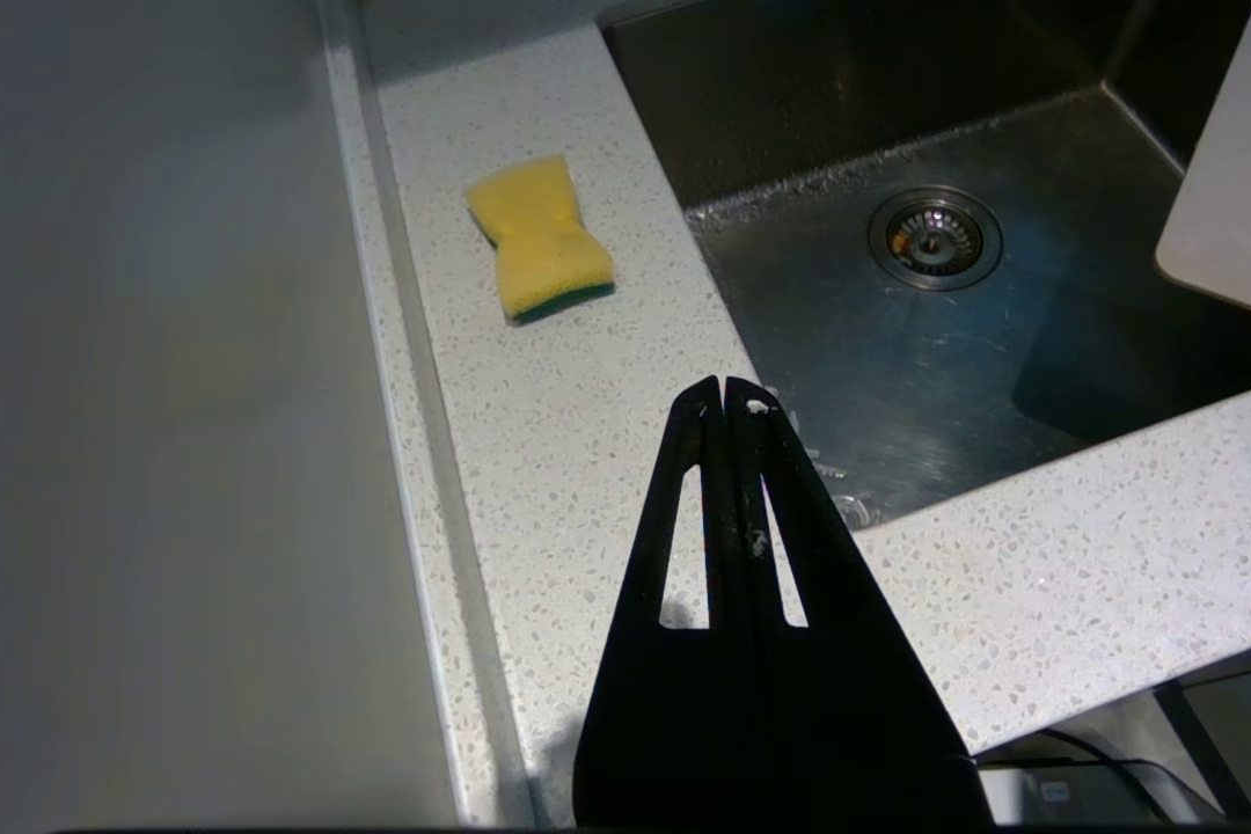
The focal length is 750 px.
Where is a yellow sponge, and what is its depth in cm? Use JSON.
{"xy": [556, 268], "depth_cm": 38.7}
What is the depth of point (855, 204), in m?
0.645
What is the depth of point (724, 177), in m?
0.639
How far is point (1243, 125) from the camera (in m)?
0.371
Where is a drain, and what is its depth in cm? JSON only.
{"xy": [933, 229], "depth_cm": 62.5}
